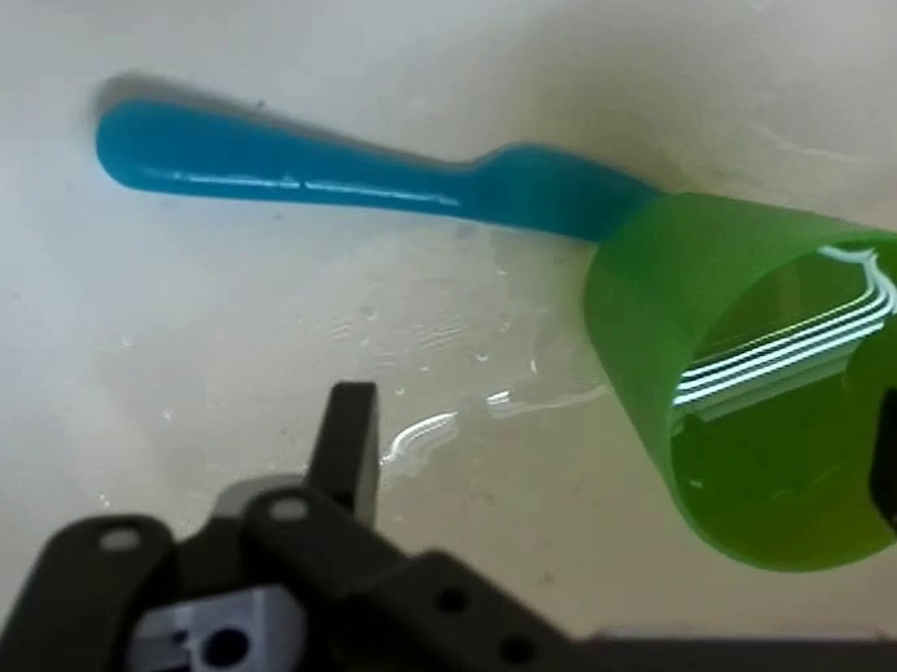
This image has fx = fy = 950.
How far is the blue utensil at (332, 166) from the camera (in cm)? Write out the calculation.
True size ≈ 14.4 cm
Edges: (95, 139), (647, 202)
Size in pixels = sqrt((647 - 95)^2 + (202 - 139)^2) = 556 px
Depth = focal length * true size / size in pixels = 950 * 14.4 / 556 = 24.6 cm
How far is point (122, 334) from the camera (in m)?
0.25
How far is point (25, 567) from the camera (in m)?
0.27
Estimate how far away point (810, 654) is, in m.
0.09
